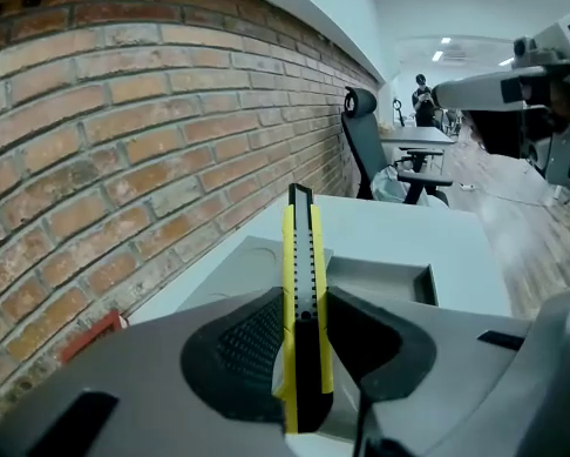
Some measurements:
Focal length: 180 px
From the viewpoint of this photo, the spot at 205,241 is 41.5 cm away.
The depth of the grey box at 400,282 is 24.8 cm.
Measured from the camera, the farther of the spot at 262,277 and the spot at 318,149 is the spot at 318,149.
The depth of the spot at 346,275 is 28.7 cm.
